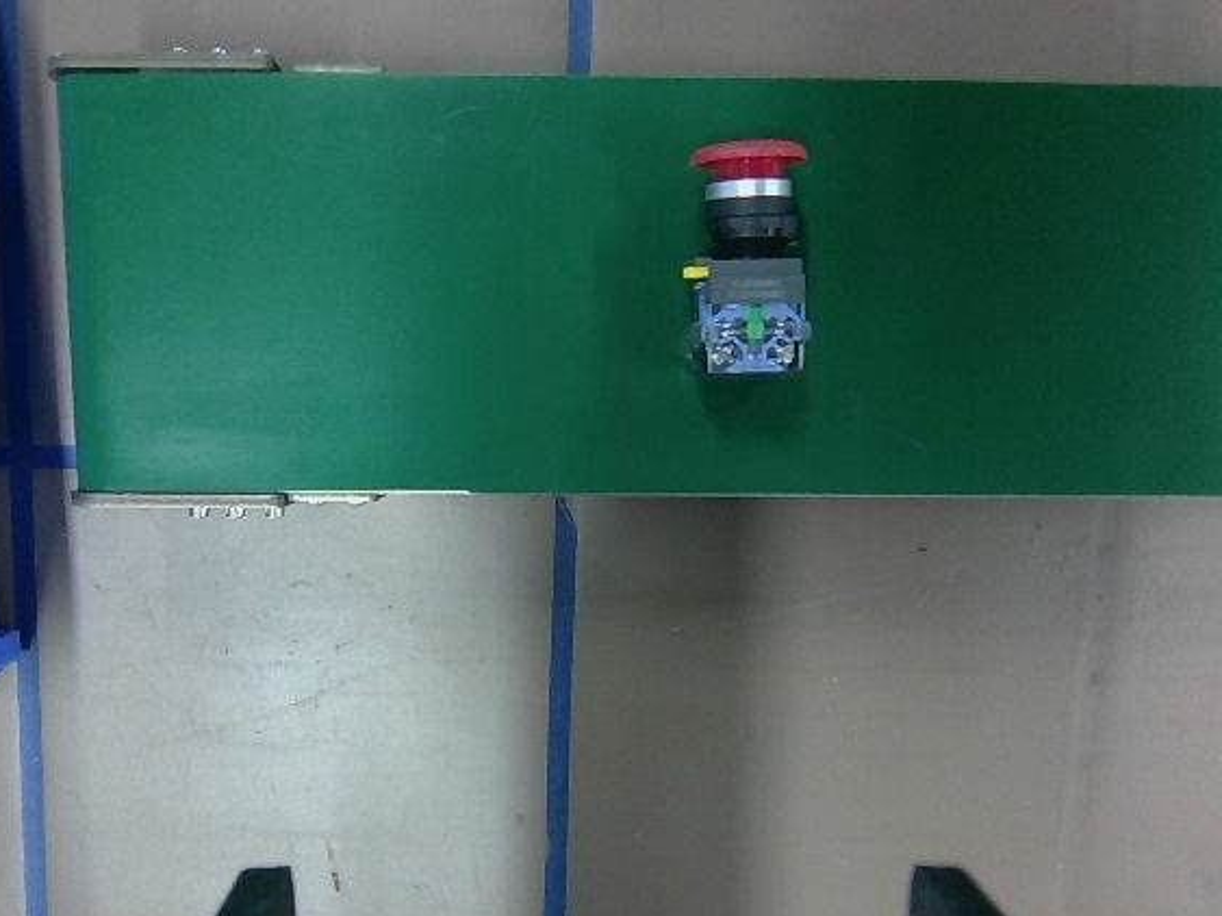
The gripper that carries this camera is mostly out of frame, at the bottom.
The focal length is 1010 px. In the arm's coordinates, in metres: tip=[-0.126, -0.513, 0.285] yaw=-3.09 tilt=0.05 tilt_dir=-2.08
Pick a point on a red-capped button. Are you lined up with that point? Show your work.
Red-capped button: at (767, 157)
Going straight down, the gripper lands at: (550, 604)
Offset right in the image ~ 0.077 m
Offset up in the image ~ 0.169 m
Image right, in the arm's axes = (cos(yaw), sin(yaw)) = (cos(-3.09), sin(-3.09)) = (-0.999, -0.052)
Image up, in the arm's axes = (-sin(yaw), cos(yaw)) = (0.052, -0.999)
Move = offset right * image right + offset up * image up = 0.077 * (-0.999, -0.052) + 0.169 * (0.052, -0.999) = (-0.068, -0.173) m
Target = tip + move = (-0.126, -0.513) + (-0.068, -0.173) = (-0.194, -0.686) m
Distance to move = sqrt((-0.068)**2 + (-0.173)**2) = 0.186 m
Lined up (within 0.02 m)? 0.186 >= 0.02, so no
